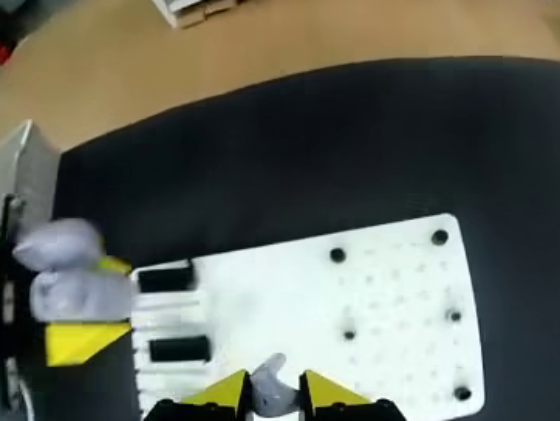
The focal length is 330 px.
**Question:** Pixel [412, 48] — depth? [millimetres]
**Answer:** Approx. 1205 millimetres.

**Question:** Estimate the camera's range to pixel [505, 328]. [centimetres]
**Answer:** Approx. 19.9 centimetres.

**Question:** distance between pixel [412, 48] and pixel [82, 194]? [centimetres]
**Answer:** Approx. 134.9 centimetres.

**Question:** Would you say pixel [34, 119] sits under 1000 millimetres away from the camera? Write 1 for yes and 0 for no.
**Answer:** 0

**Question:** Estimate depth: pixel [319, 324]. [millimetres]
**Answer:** Approx. 235 millimetres.

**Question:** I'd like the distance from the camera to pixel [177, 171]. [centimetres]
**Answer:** Approx. 32.9 centimetres.

